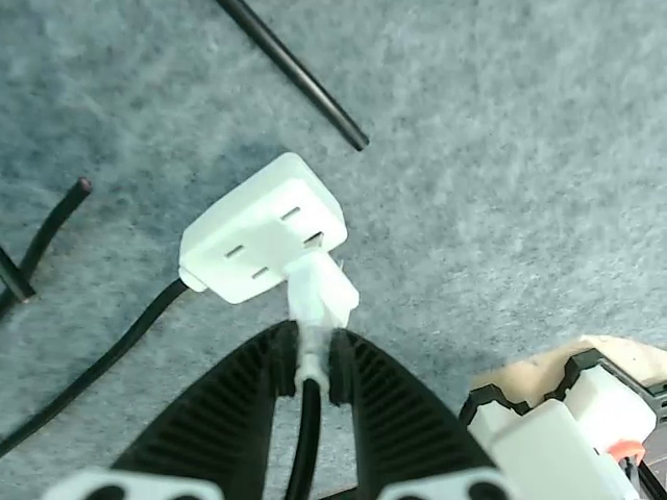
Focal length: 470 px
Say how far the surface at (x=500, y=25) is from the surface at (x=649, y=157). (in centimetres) roughly 8.1 cm
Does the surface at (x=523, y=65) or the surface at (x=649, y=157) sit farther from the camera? the surface at (x=649, y=157)
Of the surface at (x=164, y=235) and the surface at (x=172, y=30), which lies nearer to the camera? the surface at (x=172, y=30)
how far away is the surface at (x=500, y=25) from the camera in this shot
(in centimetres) roughly 13.5 cm
